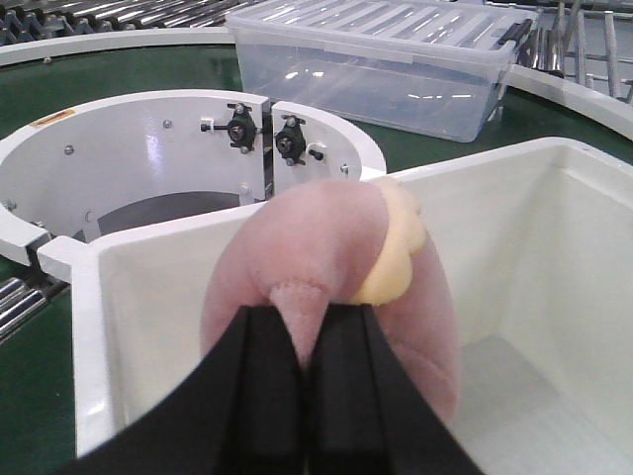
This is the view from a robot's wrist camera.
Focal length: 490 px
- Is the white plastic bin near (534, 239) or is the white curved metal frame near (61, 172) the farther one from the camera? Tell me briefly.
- That's the white curved metal frame.
